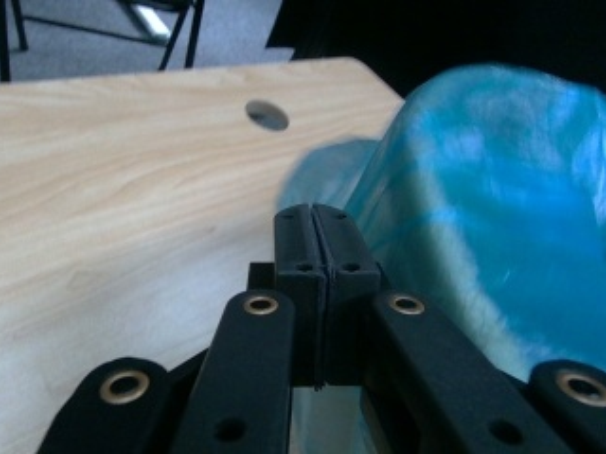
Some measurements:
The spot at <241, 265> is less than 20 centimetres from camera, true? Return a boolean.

False

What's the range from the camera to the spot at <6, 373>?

19.9 centimetres

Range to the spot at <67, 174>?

28.6 centimetres

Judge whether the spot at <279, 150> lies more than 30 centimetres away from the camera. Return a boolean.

True

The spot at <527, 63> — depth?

115.8 centimetres

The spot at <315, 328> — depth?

8.3 centimetres

